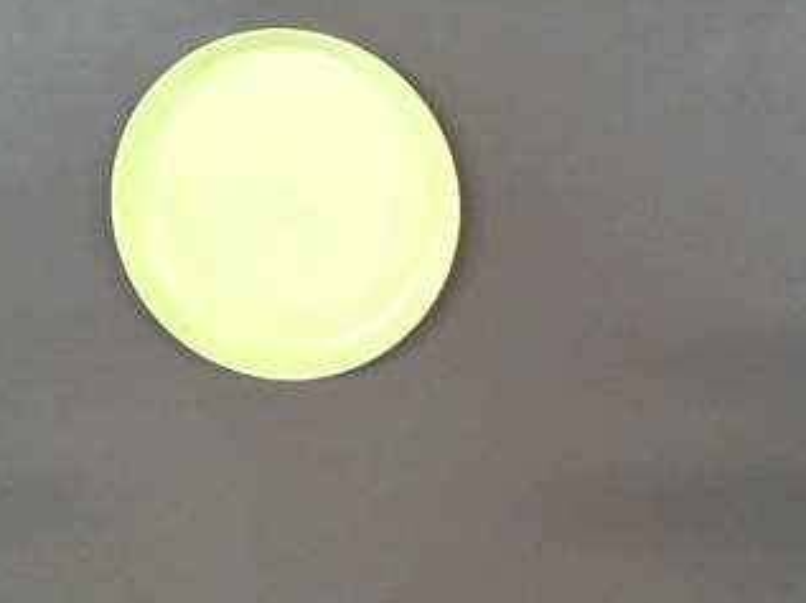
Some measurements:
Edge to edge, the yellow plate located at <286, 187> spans 18.4 centimetres.
